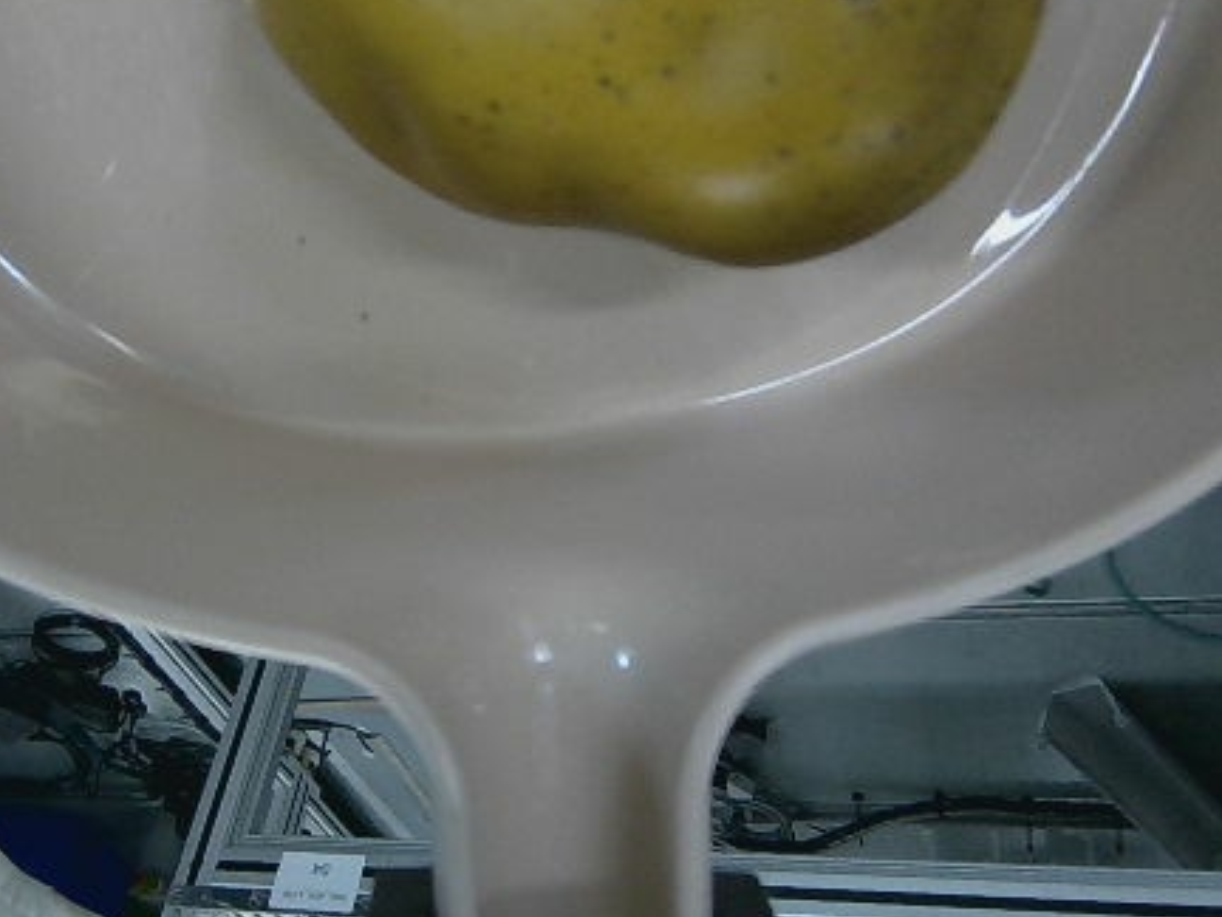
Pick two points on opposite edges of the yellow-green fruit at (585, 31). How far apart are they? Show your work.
Physical size ≈ 10.0 cm
Endpoints: (267, 31), (1033, 31)
Size in the image = 1033 - 267 = 766 px
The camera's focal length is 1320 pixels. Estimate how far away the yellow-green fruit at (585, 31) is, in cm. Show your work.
Distance from the camera = focal length · physical size / size in the image = 1320 · 10.0 / 766 = 17.2 cm
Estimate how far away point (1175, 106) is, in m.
0.183
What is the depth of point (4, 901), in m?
1.721
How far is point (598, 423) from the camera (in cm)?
19.8
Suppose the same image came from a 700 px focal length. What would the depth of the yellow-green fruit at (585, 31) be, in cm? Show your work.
Distance from the camera = focal length · physical size / size in the image = 700 · 10.0 / 766 = 9.1 cm
